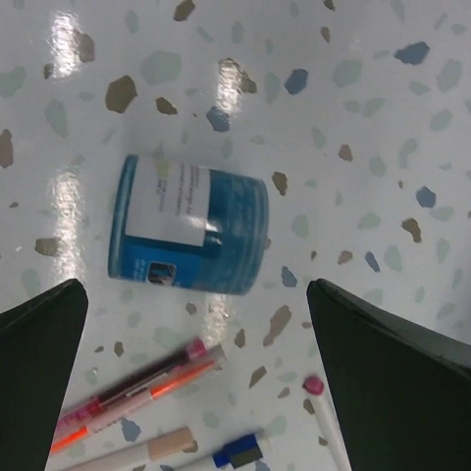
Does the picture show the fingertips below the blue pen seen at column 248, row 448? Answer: No.
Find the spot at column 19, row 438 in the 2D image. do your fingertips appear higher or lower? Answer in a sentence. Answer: The fingertips are higher in the 2D image.
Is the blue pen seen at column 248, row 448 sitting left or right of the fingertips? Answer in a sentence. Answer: The side of the gripper that the blue pen seen at column 248, row 448 is on is the right.
